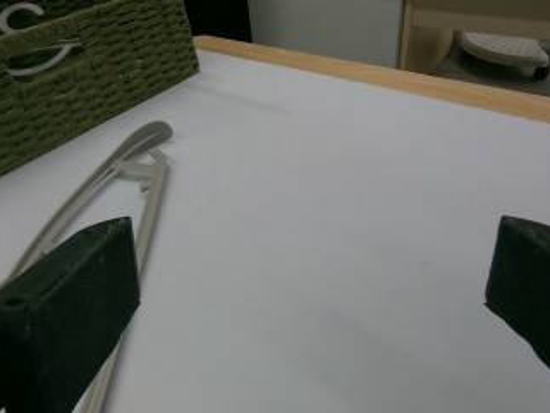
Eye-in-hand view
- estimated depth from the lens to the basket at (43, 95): 16 inches.
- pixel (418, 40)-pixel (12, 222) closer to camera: Pixel (12, 222).
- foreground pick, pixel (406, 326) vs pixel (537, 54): Pixel (406, 326).
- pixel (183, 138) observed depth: 16 inches.
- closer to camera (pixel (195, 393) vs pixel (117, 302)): Pixel (117, 302).
